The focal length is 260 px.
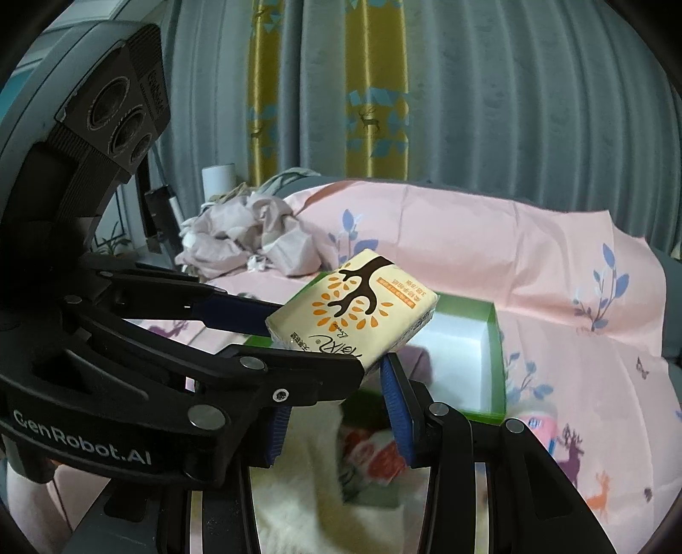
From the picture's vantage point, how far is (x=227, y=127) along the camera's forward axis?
103.6cm

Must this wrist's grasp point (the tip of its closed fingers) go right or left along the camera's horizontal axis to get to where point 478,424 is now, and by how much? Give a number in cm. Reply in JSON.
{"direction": "right", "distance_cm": 4.4}

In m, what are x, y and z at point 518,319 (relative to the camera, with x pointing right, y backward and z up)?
(0.322, -0.390, -0.050)

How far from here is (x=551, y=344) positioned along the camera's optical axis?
1.051ft

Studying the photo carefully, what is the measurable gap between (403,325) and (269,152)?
3.741 ft

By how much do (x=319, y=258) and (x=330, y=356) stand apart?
48.1 centimetres

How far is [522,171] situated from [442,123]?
1.063ft

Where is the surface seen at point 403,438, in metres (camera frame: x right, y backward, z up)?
(0.021, -0.072, -0.046)

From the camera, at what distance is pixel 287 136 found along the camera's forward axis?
88.6 centimetres

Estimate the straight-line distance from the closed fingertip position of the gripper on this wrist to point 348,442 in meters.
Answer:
0.11

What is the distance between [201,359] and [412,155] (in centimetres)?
99.1

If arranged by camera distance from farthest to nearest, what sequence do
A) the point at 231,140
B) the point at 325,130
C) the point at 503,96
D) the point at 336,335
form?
the point at 231,140 > the point at 325,130 > the point at 503,96 > the point at 336,335

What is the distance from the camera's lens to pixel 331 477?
6.33 inches

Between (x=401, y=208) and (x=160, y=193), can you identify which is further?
(x=160, y=193)

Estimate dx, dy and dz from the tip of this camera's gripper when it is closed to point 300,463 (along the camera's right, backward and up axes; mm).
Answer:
(-28, -25, -83)

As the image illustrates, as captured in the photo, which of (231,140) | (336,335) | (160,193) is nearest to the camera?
(336,335)

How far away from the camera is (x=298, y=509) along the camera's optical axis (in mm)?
122

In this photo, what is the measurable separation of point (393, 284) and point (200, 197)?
59.40 inches

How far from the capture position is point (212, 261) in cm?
52.1

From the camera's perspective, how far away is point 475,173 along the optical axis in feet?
2.49

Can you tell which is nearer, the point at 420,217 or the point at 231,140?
the point at 420,217

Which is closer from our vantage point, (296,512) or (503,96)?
(296,512)

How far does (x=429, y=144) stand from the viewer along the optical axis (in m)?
0.79

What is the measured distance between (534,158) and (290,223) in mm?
847

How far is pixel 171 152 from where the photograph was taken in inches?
48.15

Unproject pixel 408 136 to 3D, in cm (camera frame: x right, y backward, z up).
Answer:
(25.8, -82.0, 57.0)

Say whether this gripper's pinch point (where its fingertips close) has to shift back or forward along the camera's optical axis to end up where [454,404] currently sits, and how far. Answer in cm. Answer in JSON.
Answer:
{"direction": "forward", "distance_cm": 13.1}
